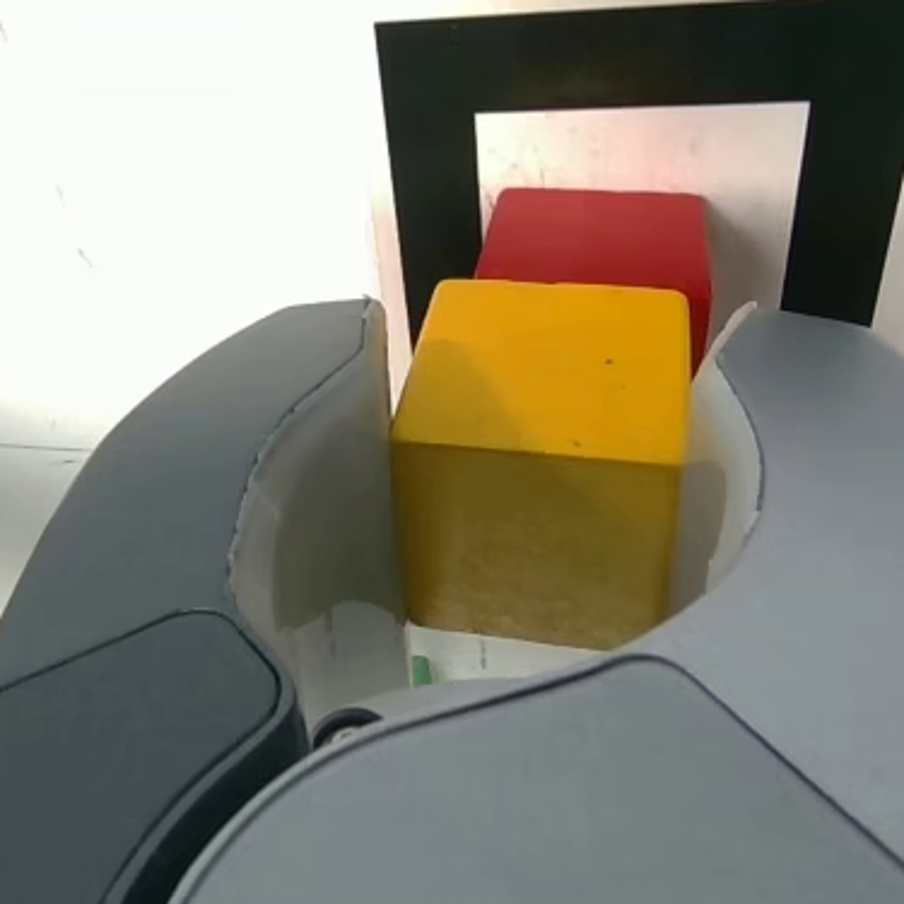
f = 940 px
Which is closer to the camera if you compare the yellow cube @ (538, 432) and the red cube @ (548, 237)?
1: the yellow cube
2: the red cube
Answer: 1: the yellow cube
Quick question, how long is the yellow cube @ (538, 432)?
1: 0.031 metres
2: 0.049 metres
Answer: 2: 0.049 metres
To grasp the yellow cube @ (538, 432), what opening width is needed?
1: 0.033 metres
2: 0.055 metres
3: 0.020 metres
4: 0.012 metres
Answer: 1: 0.033 metres
